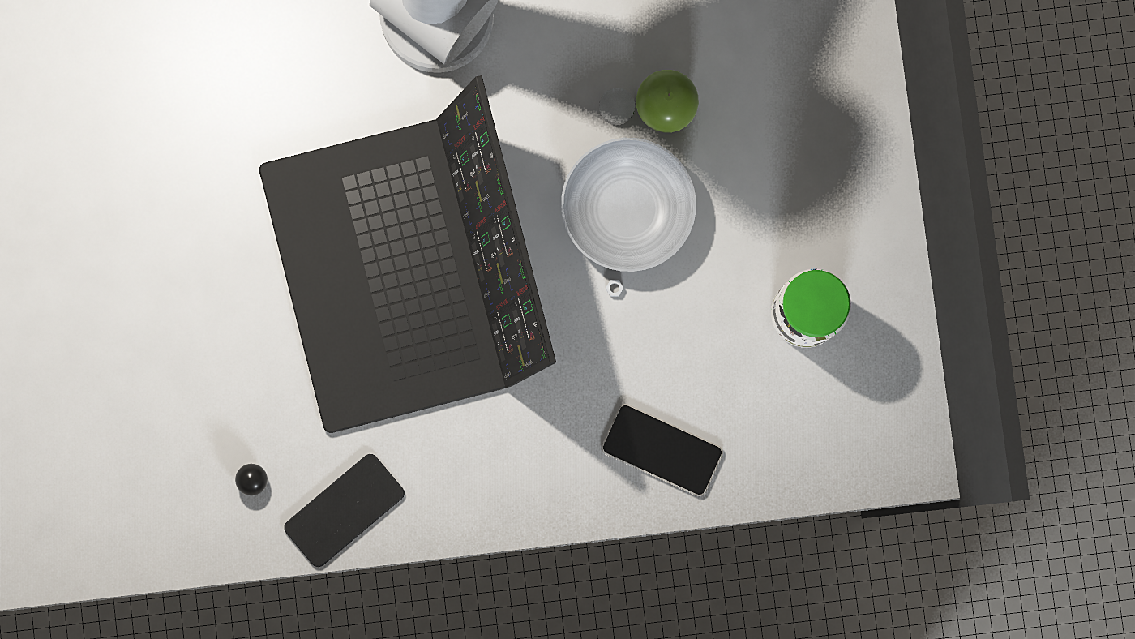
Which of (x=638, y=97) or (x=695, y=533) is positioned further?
(x=695, y=533)

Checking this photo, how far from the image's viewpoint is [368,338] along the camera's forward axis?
309.6cm

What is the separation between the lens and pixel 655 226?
312.2 centimetres

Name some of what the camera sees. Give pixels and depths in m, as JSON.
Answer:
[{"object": "bowl", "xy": [628, 204], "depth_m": 3.125}]

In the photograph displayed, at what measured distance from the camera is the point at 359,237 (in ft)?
10.193

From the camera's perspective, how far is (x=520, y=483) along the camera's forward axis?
3.094 m

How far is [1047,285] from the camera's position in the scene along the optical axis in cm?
407.0

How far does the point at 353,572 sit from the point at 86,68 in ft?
3.822

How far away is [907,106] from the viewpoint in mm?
3146

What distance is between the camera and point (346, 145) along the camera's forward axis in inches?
122.78

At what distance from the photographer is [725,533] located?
13.200 feet

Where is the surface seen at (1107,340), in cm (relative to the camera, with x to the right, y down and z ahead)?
(88.3, 3.5, 406.3)

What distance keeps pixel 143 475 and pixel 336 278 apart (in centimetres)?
34.2

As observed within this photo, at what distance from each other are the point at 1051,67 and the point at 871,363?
1173mm

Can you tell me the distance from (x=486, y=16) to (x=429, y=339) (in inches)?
15.99

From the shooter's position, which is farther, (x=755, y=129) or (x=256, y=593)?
(x=256, y=593)

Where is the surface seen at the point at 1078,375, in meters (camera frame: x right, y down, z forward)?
(0.834, 0.091, 4.057)
